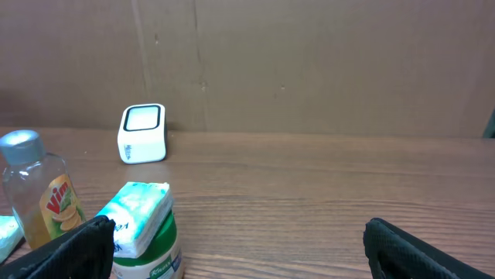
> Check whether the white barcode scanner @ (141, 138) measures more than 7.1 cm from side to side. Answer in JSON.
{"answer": true}
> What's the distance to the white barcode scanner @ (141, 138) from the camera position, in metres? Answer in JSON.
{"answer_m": 0.492}
